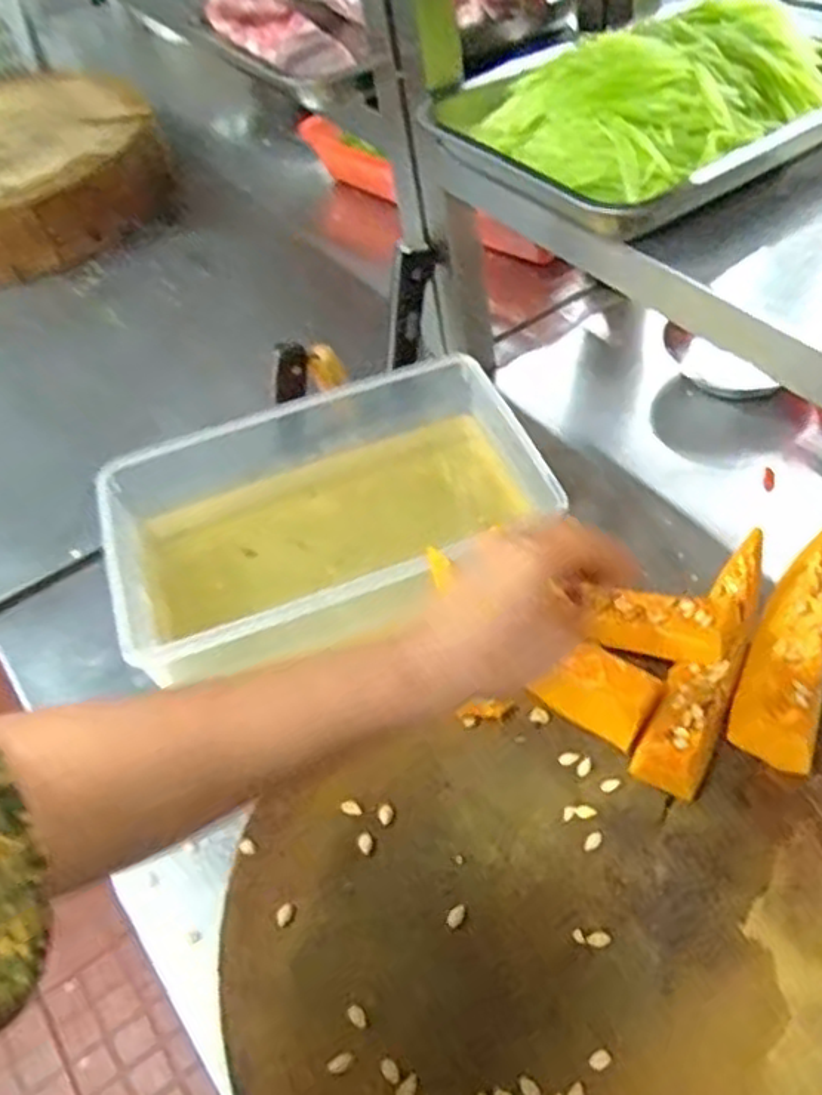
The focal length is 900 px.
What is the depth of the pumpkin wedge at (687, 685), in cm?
56.0
